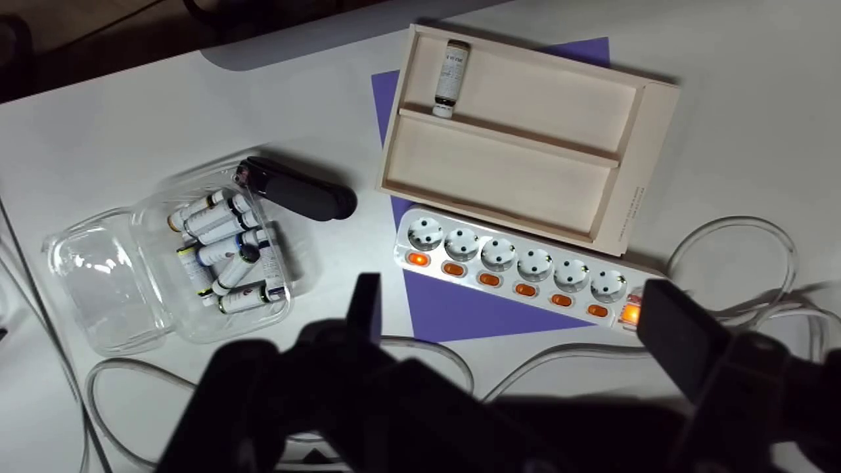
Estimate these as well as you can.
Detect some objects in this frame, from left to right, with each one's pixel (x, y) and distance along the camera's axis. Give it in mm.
- clear plastic container: [125, 280], 618 mm
- small glass vial: [200, 277], 585 mm
- small glass vial: [219, 251], 572 mm
- small glass vial: [240, 265], 577 mm
- small glass vial: [247, 221], 563 mm
- small glass vial: [248, 298], 592 mm
- small glass vial: [274, 278], 581 mm
- purple paper sheet: [441, 311], 597 mm
- small glass vial: [456, 52], 508 mm
- wooden tray: [545, 145], 531 mm
- white power strip: [604, 291], 550 mm

